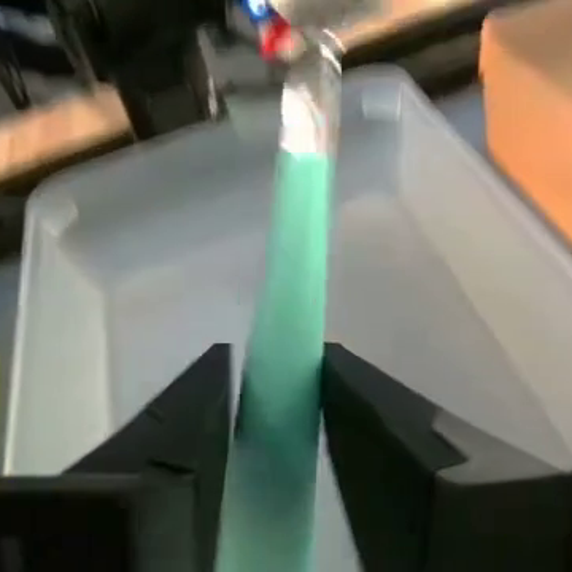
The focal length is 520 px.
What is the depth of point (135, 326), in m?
0.27
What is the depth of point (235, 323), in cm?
24.8
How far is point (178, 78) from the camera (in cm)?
28.6
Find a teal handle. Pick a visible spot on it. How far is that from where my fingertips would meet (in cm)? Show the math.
Where the fingertips would meet: pixel (289, 374), depth ≈ 10.9 cm
Teal handle: pixel (266, 534), depth ≈ 8.8 cm
Ahead = object depth - fingertip depth = 8.8 - 10.9 = -2.1 cm
Right of the fingertips ≈ -0.6 cm
Down from the fingertips ≈ 2.4 cm
Straight-line distance = √(ahead² + right² + down²) = √((-2.1)² + (-0.6)² + 2.4²) = 3.2 cm
